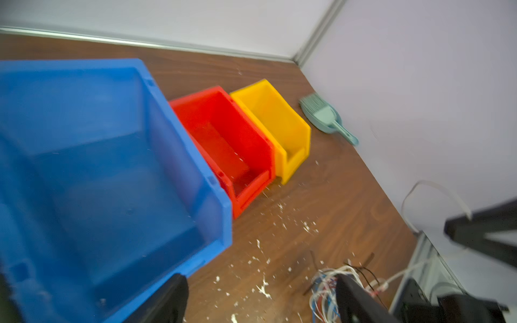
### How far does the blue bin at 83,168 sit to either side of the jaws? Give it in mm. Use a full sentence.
I need to move sideways to line up with the blue bin at 83,168, and the move is 239 mm left.

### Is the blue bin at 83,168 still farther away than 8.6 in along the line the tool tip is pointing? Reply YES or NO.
NO

